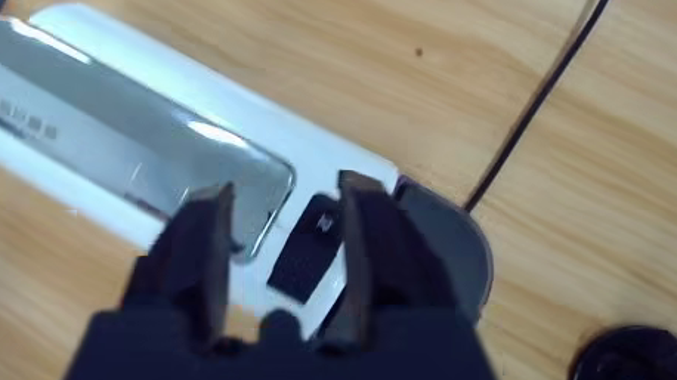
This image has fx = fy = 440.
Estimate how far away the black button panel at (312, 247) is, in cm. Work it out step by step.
Real span ≈ 2.1 cm
Edge pixels: (288, 235), (333, 259)
Span in the image = √((333 − 288)² + (259 − 235)²) = 51 px
Depth = focal length × real span ÷ span in the image = 440 × 2.1 ÷ 51 = 18.1 cm
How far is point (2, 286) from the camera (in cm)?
44.0
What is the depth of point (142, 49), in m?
0.212
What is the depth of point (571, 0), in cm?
37.9
